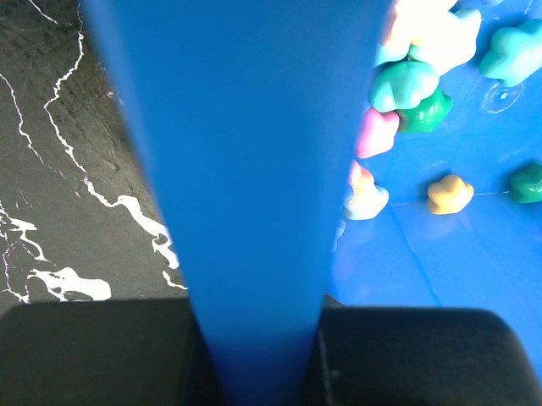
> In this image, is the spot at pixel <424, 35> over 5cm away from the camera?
yep
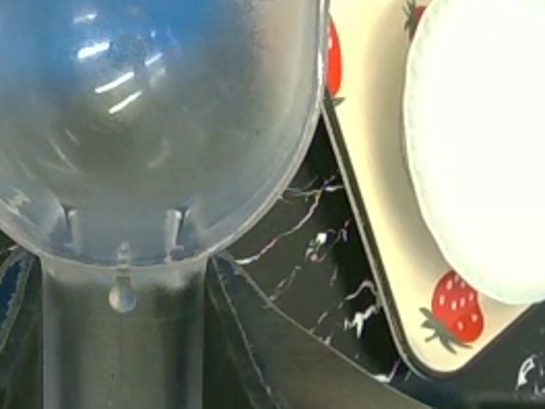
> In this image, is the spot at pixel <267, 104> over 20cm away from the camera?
nope
